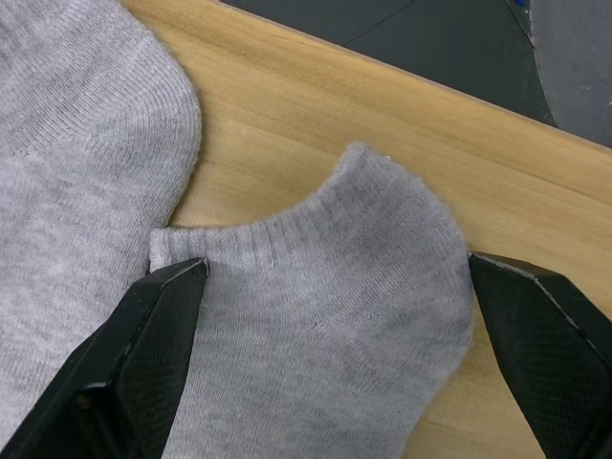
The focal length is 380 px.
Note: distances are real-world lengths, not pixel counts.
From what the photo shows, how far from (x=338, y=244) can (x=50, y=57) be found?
0.090 meters

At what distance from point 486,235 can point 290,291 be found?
59 mm

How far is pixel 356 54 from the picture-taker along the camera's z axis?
0.110 metres

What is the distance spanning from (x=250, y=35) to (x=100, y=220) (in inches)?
2.59

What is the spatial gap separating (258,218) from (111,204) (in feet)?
0.126

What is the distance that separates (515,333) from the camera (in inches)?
3.15

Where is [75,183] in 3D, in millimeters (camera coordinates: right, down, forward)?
(-60, -11, 95)

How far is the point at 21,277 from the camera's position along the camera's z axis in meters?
0.096

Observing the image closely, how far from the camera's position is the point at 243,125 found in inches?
4.14

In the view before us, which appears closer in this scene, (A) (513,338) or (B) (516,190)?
(A) (513,338)

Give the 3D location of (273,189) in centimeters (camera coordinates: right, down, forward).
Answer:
(-1.0, -1.0, 10.4)

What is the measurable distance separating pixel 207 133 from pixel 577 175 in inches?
4.41

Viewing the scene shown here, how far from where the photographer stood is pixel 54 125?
0.095 m

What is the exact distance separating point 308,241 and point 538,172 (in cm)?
7.4

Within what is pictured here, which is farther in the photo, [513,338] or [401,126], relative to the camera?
[401,126]

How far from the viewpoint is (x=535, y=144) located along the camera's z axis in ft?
0.368

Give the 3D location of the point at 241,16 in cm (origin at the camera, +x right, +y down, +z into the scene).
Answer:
(-1.9, -6.1, 10.6)

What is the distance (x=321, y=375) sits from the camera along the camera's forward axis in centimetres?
10.1

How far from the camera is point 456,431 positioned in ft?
0.350

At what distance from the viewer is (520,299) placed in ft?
0.257
